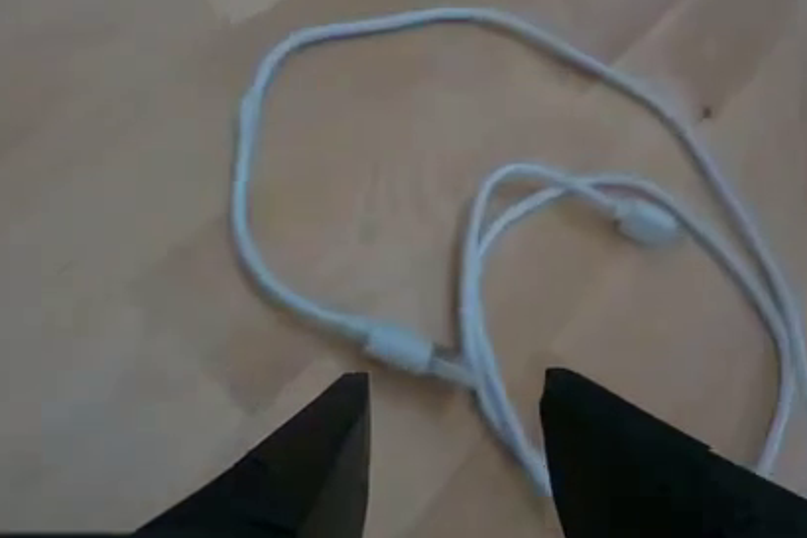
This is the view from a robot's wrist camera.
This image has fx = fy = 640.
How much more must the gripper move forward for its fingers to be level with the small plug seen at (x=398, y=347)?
around 4.2 cm
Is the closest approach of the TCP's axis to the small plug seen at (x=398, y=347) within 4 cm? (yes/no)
yes
